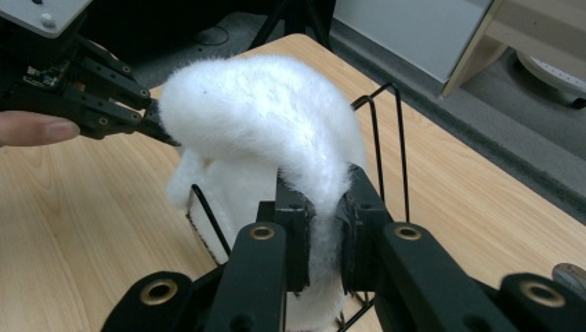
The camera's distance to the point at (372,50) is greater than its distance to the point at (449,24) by thirty-five centimetres.
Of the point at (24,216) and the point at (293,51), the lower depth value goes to the point at (24,216).
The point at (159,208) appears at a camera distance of thirty-four centimetres.
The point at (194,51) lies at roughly one hundred fifty-five centimetres from the camera.
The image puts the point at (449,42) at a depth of one hundred twenty-six centimetres.
